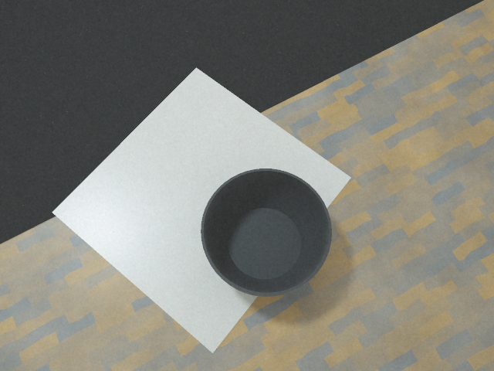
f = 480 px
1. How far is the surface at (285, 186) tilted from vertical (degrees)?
16
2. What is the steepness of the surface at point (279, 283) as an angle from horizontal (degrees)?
54
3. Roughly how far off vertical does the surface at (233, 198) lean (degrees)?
25
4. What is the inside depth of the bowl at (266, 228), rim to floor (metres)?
0.065
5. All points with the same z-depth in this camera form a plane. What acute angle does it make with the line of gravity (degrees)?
69
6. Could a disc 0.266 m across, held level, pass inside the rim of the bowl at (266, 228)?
no
